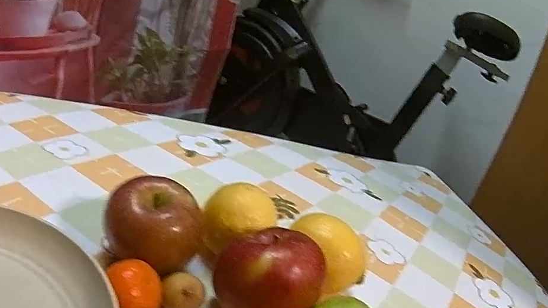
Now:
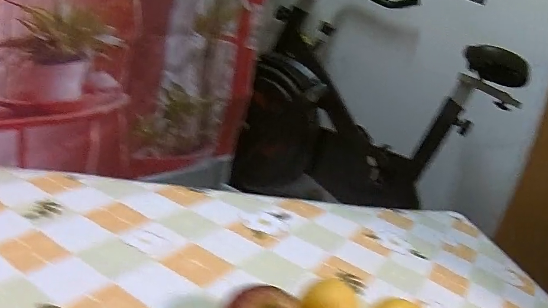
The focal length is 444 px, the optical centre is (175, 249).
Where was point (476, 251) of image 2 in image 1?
[442, 204]
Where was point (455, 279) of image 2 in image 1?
[412, 224]
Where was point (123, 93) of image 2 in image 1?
[93, 33]
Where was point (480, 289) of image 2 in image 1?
[440, 239]
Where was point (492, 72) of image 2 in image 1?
[480, 41]
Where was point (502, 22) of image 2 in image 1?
out of view
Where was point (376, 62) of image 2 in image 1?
[364, 28]
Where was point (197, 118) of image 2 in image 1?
[171, 67]
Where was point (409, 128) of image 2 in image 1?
[392, 95]
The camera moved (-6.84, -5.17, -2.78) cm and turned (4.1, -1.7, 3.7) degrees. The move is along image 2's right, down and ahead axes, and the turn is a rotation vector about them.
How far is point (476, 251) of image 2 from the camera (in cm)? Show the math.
Same point in image 1: (442, 204)
Lens distortion: too large to triangulate
Depth ≈ 54.7 cm
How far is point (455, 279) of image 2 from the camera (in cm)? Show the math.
Same point in image 1: (412, 224)
Lens distortion: too large to triangulate
Depth ≈ 47.1 cm
